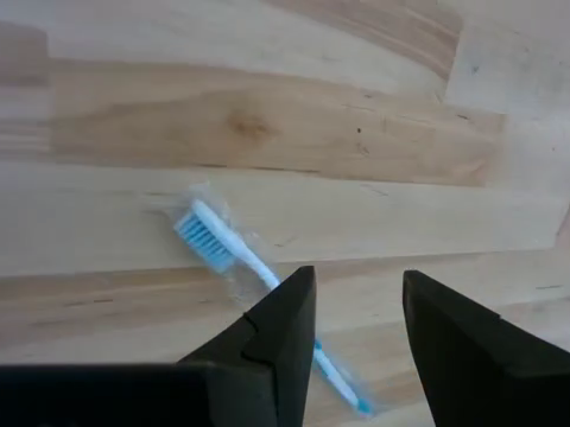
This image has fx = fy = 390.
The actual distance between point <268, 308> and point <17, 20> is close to 0.120 m.
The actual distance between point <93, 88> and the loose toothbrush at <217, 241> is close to 0.073 m.
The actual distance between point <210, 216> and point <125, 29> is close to 0.074 m.
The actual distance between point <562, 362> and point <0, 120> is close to 0.165 m.
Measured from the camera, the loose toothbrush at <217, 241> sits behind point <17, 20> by 0.042 m.
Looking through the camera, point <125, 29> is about 0.136 m away.
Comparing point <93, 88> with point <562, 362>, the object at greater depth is point <93, 88>.
